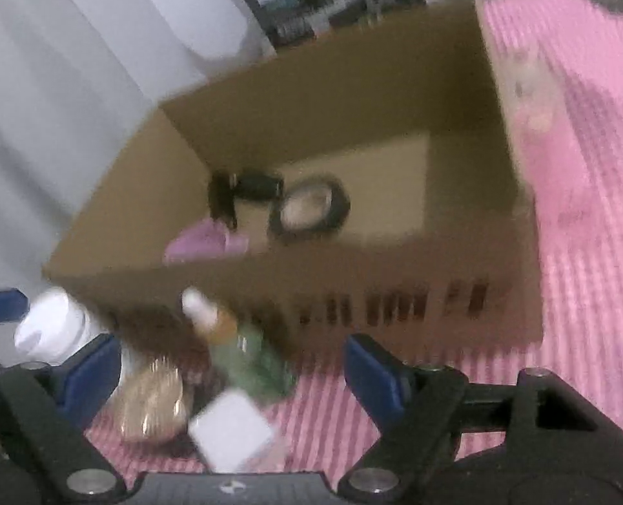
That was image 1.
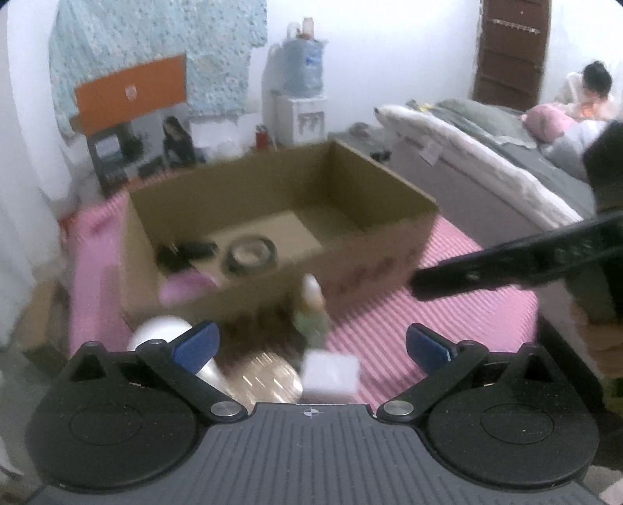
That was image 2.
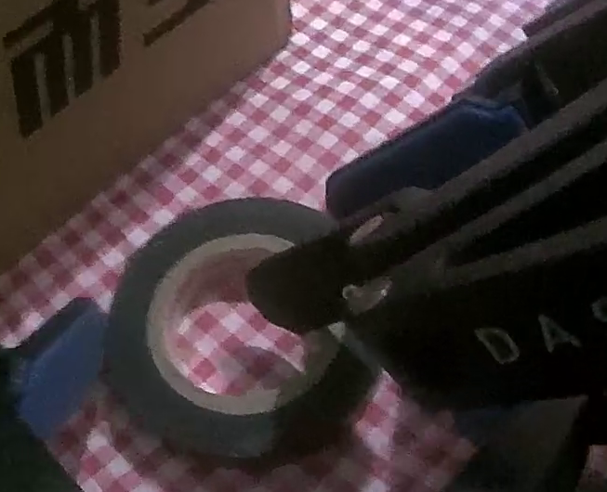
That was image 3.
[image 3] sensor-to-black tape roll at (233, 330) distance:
16.5cm
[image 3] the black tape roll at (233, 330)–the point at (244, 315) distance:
0.5cm
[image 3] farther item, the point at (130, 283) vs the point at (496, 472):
the point at (130, 283)
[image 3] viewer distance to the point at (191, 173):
18.8cm
